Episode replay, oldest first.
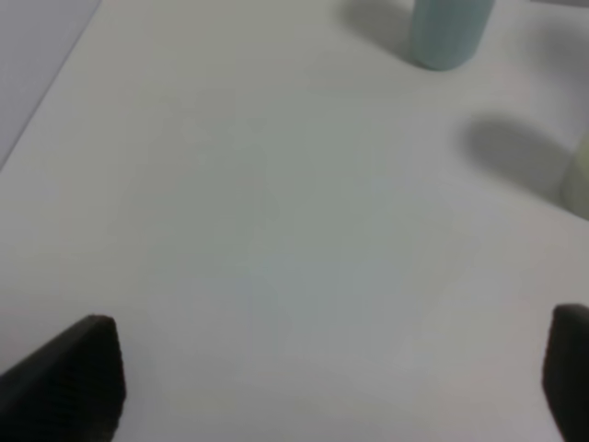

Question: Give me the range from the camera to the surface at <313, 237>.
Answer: 36.5 cm

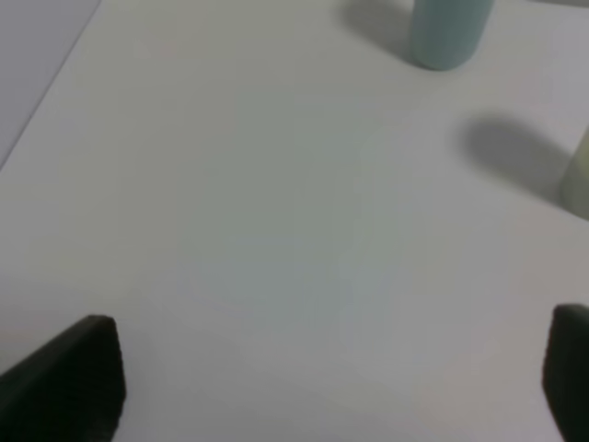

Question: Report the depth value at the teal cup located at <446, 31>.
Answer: 43.8 cm

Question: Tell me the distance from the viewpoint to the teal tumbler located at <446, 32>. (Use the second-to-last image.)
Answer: 43.9 cm

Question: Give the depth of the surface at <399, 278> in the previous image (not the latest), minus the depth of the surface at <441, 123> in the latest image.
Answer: -8.9 cm

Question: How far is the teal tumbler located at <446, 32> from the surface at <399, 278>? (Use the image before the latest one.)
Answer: 21.1 cm

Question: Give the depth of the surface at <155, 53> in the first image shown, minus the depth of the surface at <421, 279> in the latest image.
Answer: 14.3 cm

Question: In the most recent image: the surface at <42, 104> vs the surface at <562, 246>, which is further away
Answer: the surface at <42, 104>

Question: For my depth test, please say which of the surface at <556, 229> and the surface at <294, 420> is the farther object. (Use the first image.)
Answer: the surface at <556, 229>

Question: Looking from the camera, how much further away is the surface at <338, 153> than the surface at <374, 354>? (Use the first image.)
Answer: 10.0 cm

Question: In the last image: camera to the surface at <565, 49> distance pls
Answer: 49.2 cm

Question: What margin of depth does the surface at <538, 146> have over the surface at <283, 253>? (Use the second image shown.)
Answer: 6.2 cm

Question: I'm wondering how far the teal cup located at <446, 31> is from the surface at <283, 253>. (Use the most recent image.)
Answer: 22.4 cm

